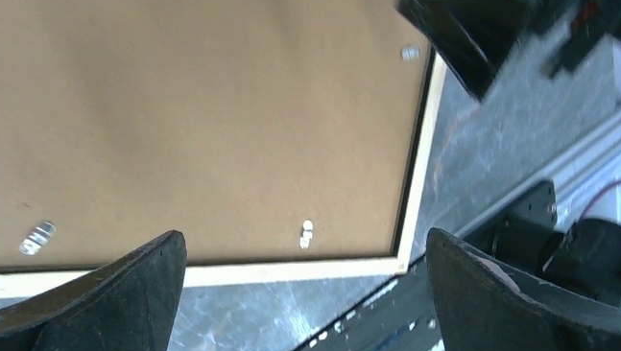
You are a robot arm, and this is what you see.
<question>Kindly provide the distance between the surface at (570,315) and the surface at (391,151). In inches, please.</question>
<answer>Measured point to point, the surface at (570,315) and the surface at (391,151) are 12.2 inches apart.</answer>
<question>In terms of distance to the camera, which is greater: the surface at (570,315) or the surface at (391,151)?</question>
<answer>Between the surface at (570,315) and the surface at (391,151), the one lying at greater depth is the surface at (391,151).</answer>
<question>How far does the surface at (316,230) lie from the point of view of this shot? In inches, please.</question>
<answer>In this image, the depth of the surface at (316,230) is roughly 13.9 inches.</answer>
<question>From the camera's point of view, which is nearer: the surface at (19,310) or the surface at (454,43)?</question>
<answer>Of the surface at (19,310) and the surface at (454,43), the shallower in depth is the surface at (19,310).</answer>
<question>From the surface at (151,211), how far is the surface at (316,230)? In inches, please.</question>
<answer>The actual distance between the surface at (151,211) and the surface at (316,230) is close to 5.4 inches.</answer>
